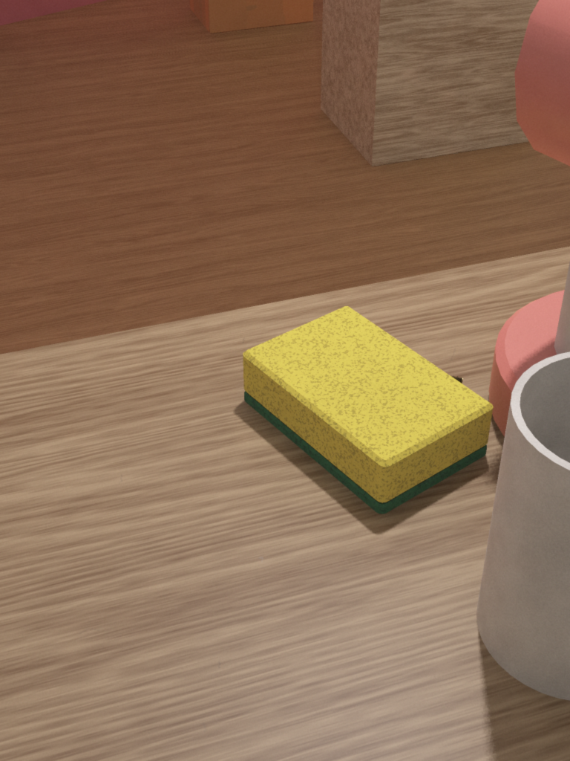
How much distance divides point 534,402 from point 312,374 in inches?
5.44

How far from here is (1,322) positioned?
6.519 ft

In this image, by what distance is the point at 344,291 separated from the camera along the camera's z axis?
24.28 inches

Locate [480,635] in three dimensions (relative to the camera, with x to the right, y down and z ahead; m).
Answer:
(0.076, 0.099, 0.422)

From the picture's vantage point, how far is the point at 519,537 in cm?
37.2

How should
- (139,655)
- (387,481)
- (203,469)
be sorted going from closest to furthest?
(139,655)
(387,481)
(203,469)

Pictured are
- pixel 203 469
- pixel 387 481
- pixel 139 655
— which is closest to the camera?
pixel 139 655

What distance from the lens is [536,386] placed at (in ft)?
1.26

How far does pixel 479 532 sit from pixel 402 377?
8.1 cm

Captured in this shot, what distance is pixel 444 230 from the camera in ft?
7.40

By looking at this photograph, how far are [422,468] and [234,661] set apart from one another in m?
0.12

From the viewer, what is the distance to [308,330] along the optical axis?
53.3cm

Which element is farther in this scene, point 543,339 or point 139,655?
point 543,339

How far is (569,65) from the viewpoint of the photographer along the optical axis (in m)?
0.42

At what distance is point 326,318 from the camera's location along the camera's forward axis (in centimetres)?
54.1

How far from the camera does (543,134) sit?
445 mm

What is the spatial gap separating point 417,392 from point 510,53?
6.928 ft

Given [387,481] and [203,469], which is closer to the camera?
[387,481]

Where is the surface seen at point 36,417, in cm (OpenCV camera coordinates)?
(-12.1, 1.8, 52.8)

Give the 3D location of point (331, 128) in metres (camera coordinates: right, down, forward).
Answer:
(0.113, -0.614, 2.644)

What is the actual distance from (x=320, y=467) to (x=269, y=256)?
169.7 cm

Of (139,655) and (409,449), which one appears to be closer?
(139,655)

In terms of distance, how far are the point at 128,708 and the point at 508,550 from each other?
0.491 feet
